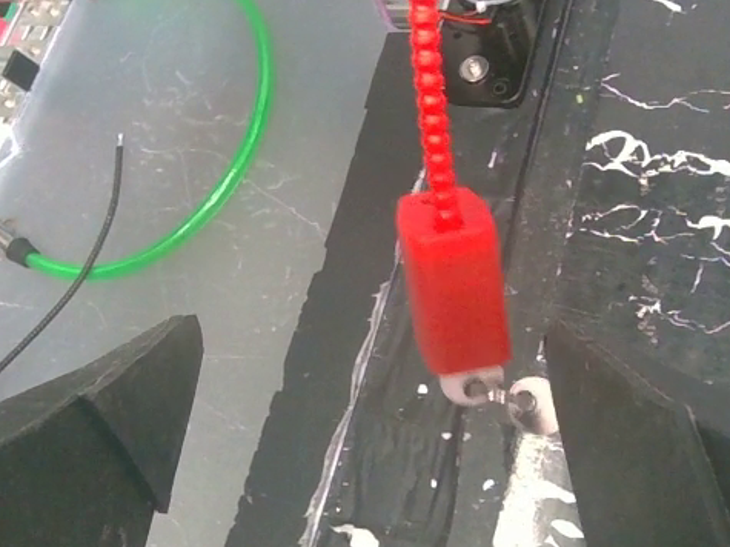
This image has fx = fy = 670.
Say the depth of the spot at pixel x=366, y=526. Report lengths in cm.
Estimated at 38.3 centimeters.
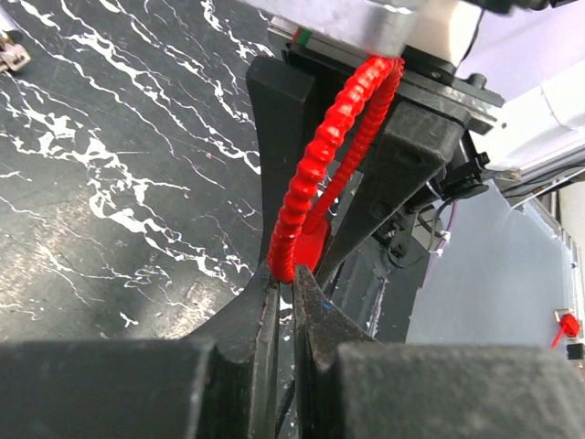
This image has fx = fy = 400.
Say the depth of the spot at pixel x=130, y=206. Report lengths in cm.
Estimated at 34.5 centimeters.
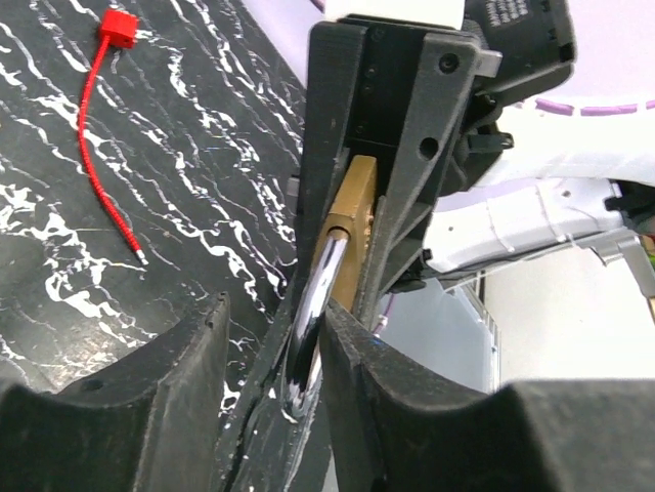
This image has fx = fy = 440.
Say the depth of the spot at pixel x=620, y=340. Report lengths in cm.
Estimated at 246.6 centimeters.
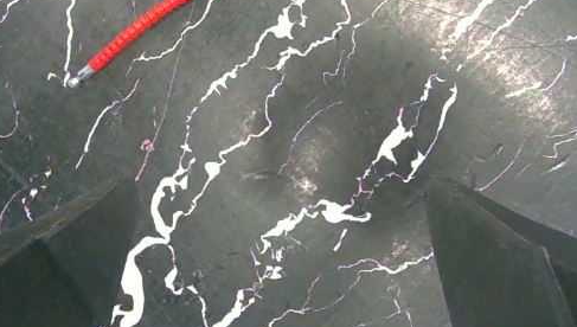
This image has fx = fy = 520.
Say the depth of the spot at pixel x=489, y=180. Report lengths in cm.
Estimated at 20.7 centimeters.
